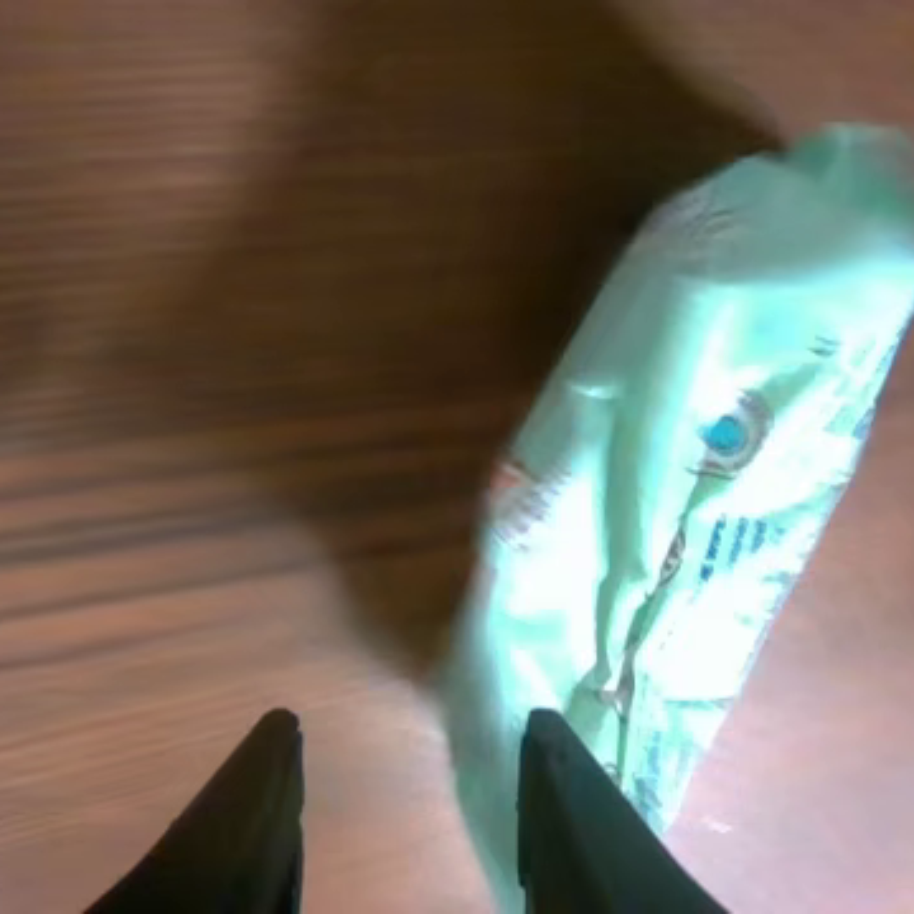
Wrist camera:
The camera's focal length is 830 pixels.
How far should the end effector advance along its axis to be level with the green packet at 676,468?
about 3.4cm
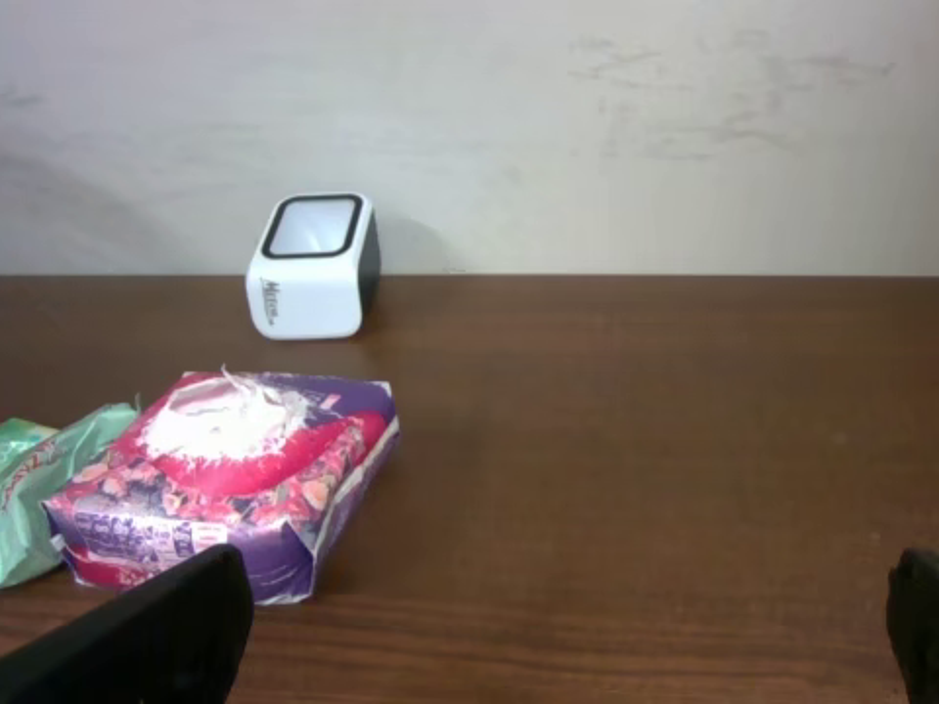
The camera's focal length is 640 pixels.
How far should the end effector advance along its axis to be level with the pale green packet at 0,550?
about 14.6cm
